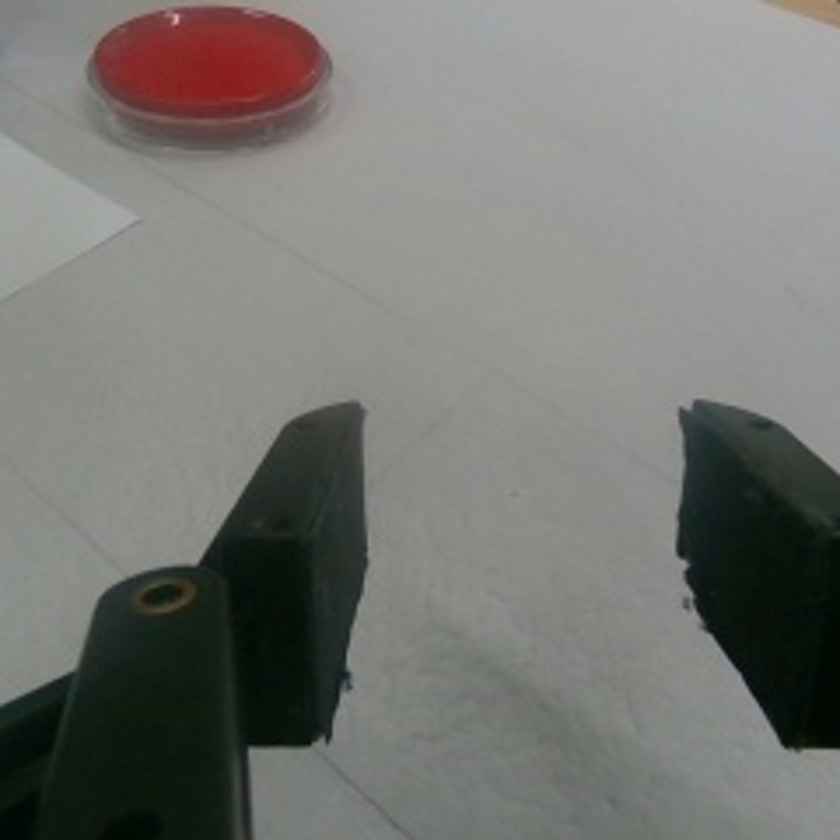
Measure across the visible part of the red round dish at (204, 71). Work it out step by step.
Real span ≈ 7.5 cm
Edges: (89, 73), (327, 73)
Span in pixels = 327 - 89 = 238 px
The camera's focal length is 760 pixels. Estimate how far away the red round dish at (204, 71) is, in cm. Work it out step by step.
Distance from the camera = focal length * real span / span in pixels = 760 * 7.5 / 238 = 23.9 cm
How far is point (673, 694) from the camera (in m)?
0.14
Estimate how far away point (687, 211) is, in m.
0.24
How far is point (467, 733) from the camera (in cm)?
13.1
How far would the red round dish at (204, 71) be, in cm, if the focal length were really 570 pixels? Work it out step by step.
Distance from the camera = focal length * real span / span in pixels = 570 * 7.5 / 238 = 18.0 cm
